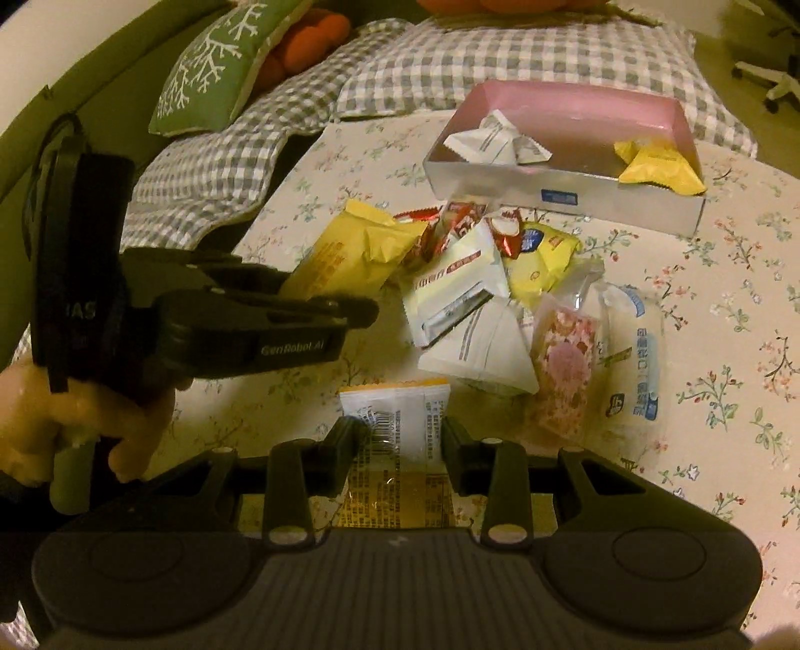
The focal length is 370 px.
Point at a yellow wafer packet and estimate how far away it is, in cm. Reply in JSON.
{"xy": [362, 247], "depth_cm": 20.7}
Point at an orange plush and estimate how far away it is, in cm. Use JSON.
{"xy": [320, 30], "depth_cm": 53.8}
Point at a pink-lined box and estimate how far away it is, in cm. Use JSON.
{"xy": [579, 120], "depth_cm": 34.5}
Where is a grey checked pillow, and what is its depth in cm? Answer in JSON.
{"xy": [434, 64], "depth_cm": 40.3}
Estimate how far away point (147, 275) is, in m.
0.133
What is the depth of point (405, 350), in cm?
27.6
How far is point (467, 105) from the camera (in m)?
0.363
